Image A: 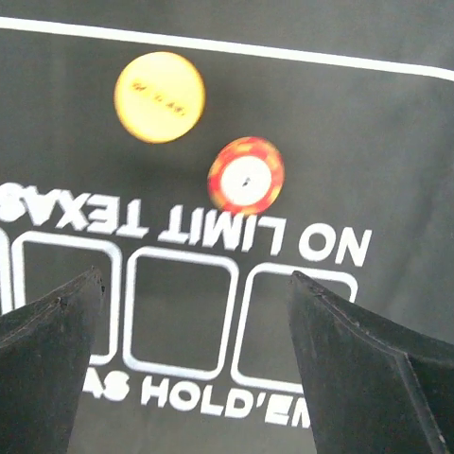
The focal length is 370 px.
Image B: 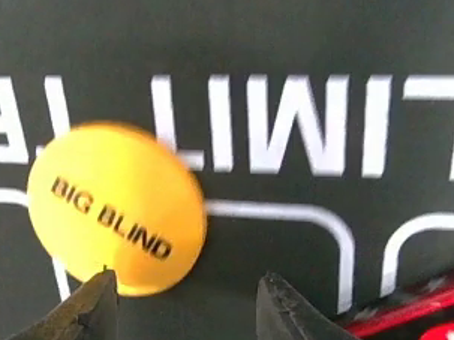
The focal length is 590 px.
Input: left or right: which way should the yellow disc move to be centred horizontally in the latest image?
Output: right
